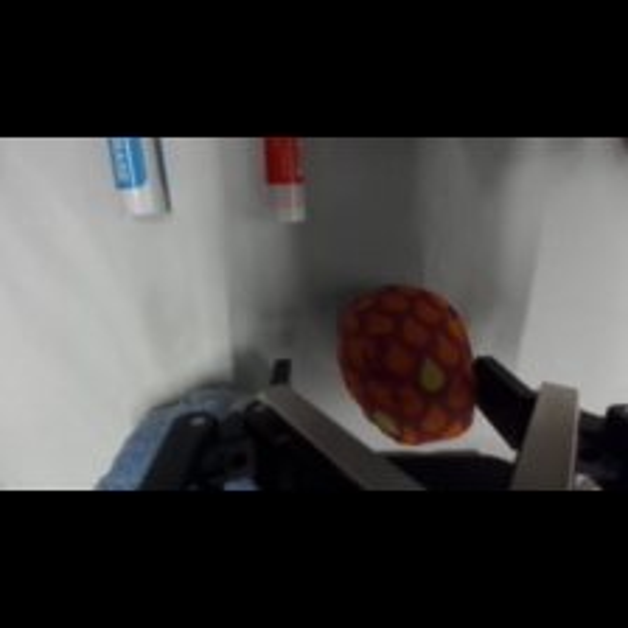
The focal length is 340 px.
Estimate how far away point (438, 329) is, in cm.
12.8
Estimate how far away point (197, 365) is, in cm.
17.4
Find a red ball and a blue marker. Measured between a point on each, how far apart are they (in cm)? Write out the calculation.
Red ball: pixel (407, 357), depth ≈ 12.5 cm
Blue marker: pixel (135, 161), depth ≈ 13.2 cm
Gap across the image ≈ 12.8 cm
Depth gap = 13.2 - 12.5 = 0.7 cm
Straight-line distance = sqrt(gap across the image^2 + depth gap^2) = sqrt(12.8^2 + 0.7^2) = 12.8 cm
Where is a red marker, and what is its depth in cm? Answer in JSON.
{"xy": [284, 169], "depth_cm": 13.4}
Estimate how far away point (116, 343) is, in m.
0.17
